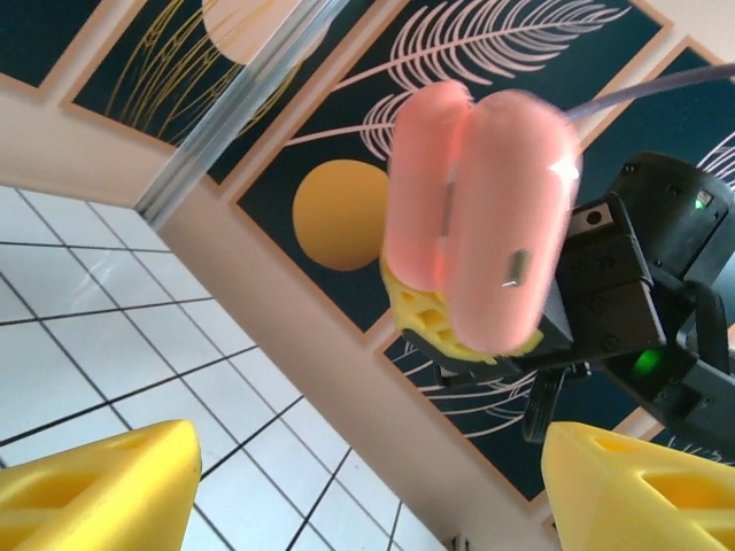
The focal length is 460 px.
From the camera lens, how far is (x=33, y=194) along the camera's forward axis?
541mm

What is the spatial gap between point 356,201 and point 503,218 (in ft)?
2.09

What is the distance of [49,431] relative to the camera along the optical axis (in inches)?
12.89

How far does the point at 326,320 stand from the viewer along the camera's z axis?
73.0cm

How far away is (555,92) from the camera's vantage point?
65.3 centimetres

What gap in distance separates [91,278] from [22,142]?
0.613 ft

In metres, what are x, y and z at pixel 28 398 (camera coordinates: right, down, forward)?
(-0.251, 0.090, 0.335)

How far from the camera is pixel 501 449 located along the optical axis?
0.68 m

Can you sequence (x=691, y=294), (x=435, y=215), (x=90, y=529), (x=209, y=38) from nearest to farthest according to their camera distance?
(x=90, y=529) < (x=435, y=215) < (x=691, y=294) < (x=209, y=38)

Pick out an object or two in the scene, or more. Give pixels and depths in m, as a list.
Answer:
- green light [647, 362]: 0.248 m

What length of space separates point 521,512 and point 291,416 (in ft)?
1.24

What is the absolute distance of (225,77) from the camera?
70.0 centimetres

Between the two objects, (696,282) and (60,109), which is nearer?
(696,282)

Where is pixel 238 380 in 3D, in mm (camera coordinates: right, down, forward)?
(-157, 127, 562)

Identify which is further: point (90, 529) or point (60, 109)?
point (60, 109)

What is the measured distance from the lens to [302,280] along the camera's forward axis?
0.74 m

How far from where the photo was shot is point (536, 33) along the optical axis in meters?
0.66

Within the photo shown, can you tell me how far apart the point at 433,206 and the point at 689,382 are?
0.679ft
